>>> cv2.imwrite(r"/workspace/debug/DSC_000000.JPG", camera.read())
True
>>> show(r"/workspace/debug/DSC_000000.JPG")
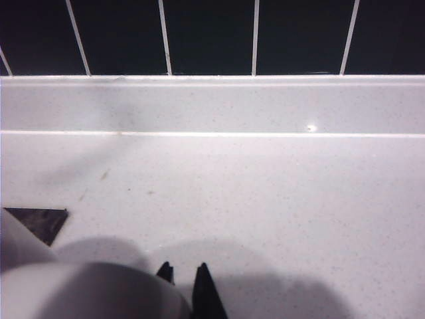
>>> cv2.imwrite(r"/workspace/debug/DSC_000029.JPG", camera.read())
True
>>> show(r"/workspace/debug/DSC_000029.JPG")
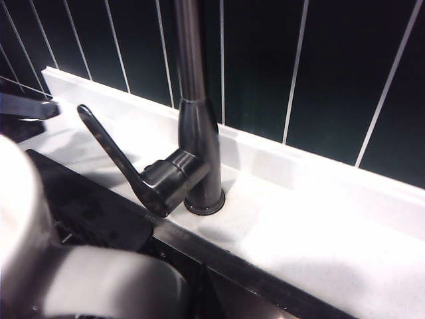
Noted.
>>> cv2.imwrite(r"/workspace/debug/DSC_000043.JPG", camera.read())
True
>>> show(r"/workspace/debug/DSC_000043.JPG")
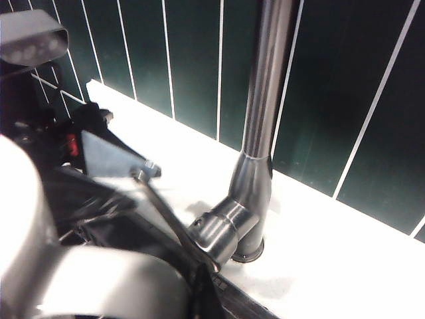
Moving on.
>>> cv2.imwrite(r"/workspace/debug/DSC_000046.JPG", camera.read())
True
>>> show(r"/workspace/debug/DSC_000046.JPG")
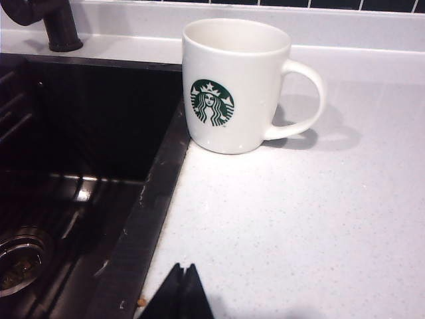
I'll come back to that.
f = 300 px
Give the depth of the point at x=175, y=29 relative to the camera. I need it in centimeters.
50.1 centimetres.
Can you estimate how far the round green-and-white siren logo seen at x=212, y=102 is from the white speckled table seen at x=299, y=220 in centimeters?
11.0 centimetres.
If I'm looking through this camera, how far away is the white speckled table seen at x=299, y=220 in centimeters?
21.4 centimetres.
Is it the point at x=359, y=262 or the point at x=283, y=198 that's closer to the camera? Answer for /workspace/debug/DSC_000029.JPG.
The point at x=359, y=262.
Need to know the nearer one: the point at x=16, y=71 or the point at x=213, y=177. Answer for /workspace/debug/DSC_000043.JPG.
The point at x=16, y=71.
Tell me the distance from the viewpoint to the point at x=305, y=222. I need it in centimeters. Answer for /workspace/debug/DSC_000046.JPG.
21.3 centimetres.
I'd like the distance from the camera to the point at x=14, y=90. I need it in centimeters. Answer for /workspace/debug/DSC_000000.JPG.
28.5 centimetres.
